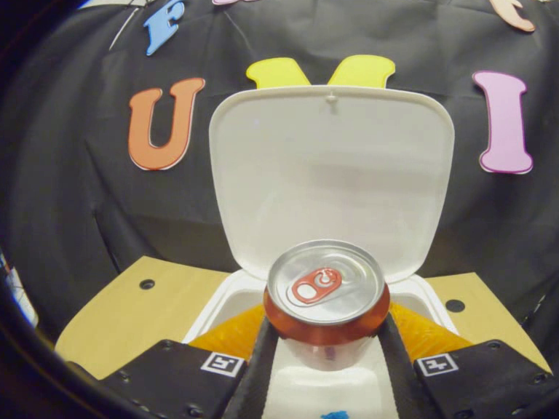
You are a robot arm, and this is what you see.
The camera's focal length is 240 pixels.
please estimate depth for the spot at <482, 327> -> The spot at <482, 327> sits about 313 mm away.
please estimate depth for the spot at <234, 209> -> The spot at <234, 209> sits about 202 mm away.
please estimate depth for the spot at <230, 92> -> The spot at <230, 92> sits about 520 mm away.
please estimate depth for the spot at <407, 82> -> The spot at <407, 82> sits about 390 mm away.
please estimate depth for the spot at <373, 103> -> The spot at <373, 103> sits about 138 mm away.
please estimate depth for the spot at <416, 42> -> The spot at <416, 42> sits about 344 mm away.
